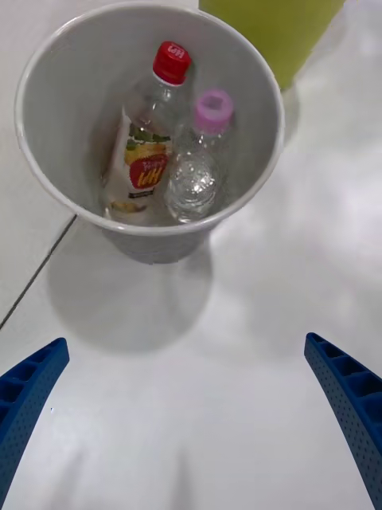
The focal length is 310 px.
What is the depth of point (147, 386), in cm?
40.8
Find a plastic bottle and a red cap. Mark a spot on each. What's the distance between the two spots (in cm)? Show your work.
Plastic bottle: at (200, 158), depth: about 31.3 cm
Red cap: at (170, 62), depth: about 28.1 cm
Difference across the image: about 8.2 cm
Depth difference = 31.3 - 28.1 = 3.2 cm
Straight-line distance = sqrt(difference across the image^2 + depth difference^2) = sqrt(8.2^2 + 3.2^2) = 8.8 cm
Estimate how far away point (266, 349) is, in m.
0.431
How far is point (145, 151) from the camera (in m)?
0.337
